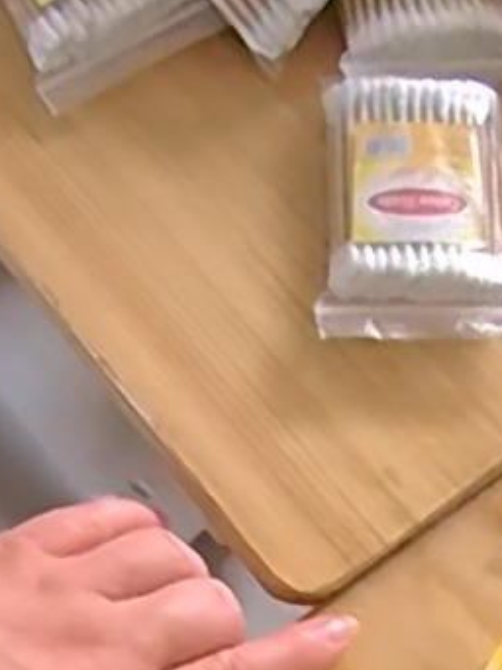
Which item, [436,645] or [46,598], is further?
[436,645]

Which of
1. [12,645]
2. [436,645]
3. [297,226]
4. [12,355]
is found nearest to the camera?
[12,645]

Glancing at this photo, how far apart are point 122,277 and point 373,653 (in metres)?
0.141

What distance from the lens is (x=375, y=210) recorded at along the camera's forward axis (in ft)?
1.204

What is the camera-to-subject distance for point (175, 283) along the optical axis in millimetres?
377

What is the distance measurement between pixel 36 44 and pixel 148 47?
3.7 cm

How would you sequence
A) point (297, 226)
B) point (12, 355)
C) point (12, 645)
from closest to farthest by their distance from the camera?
point (12, 645) < point (297, 226) < point (12, 355)

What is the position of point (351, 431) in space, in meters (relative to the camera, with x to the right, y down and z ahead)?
(0.030, 0.030, 0.353)

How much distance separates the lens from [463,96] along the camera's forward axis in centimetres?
39.0

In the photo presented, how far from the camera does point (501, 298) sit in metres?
0.362

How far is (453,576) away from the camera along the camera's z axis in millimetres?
339

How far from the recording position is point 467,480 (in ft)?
1.141

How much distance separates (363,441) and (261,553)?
47mm

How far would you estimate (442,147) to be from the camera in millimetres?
379

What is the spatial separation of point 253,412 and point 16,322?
0.617m

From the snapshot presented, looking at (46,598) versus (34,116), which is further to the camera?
(34,116)

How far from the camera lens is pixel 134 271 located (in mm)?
377

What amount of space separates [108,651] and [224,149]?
0.182m

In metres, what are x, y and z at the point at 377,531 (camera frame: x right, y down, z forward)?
(0.037, 0.057, 0.337)

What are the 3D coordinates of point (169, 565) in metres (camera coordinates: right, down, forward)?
(-0.022, 0.062, 0.311)

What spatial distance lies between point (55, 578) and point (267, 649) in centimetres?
6.1

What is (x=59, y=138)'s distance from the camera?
1.296 ft
